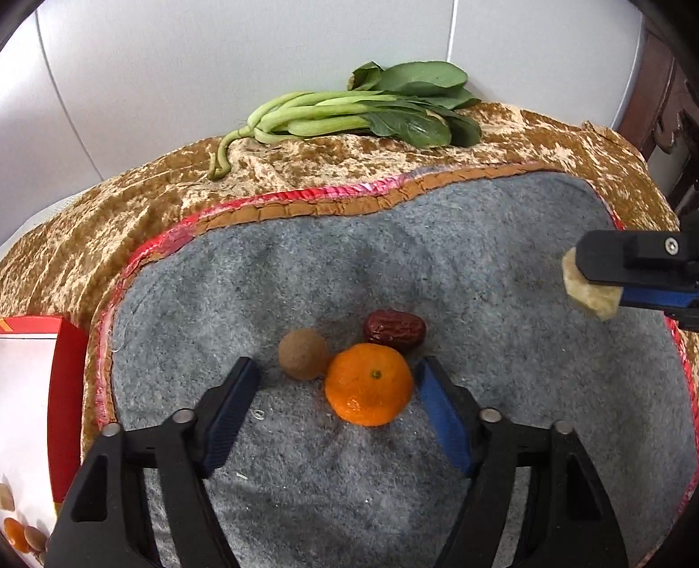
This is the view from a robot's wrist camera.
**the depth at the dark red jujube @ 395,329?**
From the lens, the dark red jujube @ 395,329 is about 11.4 cm away.

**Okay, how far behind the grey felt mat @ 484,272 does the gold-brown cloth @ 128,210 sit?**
Seen from the camera, the gold-brown cloth @ 128,210 lies further off than the grey felt mat @ 484,272 by about 3.3 cm.

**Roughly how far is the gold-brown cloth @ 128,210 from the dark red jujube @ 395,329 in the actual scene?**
The straight-line distance between the gold-brown cloth @ 128,210 and the dark red jujube @ 395,329 is 22.3 cm.

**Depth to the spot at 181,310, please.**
The spot at 181,310 sits 11.8 cm from the camera.

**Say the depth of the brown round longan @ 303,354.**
In camera coordinates, the brown round longan @ 303,354 has a depth of 10.5 cm.

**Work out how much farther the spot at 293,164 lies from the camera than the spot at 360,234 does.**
Along the viewing axis, the spot at 293,164 lies beyond the spot at 360,234 by 4.2 cm.

